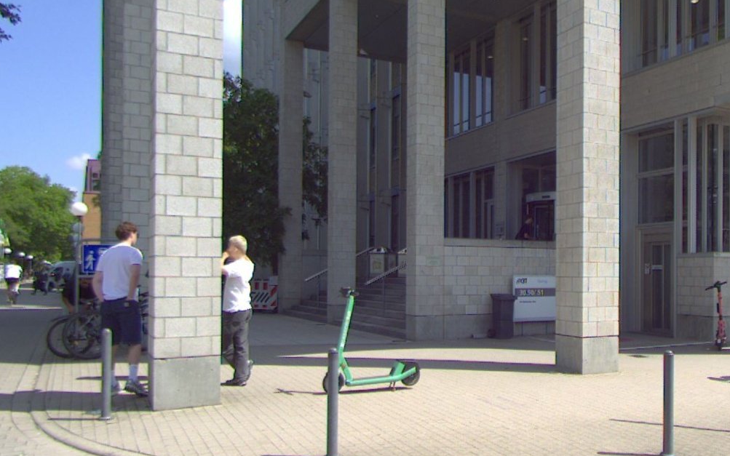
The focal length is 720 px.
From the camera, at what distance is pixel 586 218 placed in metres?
9.60

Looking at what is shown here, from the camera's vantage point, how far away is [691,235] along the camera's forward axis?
14597 millimetres

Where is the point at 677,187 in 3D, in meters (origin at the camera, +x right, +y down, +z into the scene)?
(6.90, -0.89, 15.06)

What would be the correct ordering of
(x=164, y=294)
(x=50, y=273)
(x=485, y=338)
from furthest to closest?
(x=50, y=273) → (x=485, y=338) → (x=164, y=294)

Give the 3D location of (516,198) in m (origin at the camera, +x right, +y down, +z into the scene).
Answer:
(4.70, -0.88, 21.84)

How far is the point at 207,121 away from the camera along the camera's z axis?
787 centimetres

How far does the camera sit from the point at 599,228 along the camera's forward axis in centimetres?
967

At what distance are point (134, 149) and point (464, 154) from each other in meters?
13.2

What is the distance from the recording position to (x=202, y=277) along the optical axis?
779 centimetres

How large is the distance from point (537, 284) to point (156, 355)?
993 cm

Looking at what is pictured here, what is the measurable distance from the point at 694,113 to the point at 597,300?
7.12 meters

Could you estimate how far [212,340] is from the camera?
782 cm

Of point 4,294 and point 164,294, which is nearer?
point 164,294

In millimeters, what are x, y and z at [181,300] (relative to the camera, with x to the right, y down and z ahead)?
(-1840, 716, 7728)

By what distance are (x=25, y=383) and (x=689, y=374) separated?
8587 mm

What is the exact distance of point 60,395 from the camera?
858 centimetres

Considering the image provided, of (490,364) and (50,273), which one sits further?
(50,273)

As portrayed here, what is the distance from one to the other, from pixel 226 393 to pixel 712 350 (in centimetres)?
830

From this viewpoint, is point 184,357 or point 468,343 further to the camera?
point 468,343

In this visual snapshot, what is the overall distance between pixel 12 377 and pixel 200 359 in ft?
12.7

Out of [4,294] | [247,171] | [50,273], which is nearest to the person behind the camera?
[247,171]

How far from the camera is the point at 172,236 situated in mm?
7735

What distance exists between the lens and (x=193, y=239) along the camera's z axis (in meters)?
7.76
